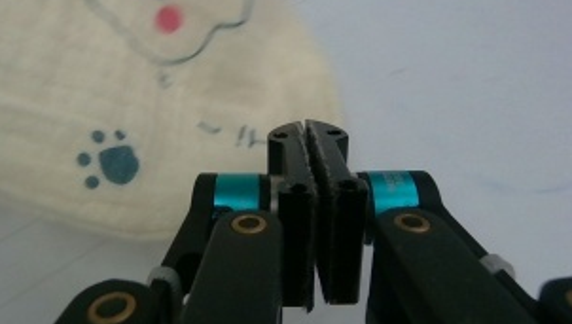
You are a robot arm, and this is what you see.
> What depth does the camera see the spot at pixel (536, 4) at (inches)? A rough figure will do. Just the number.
8
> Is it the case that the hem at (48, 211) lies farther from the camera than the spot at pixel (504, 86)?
nope
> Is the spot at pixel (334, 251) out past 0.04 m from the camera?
yep
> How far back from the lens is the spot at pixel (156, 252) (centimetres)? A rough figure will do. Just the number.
13
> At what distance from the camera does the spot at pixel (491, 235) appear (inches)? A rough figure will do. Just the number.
6
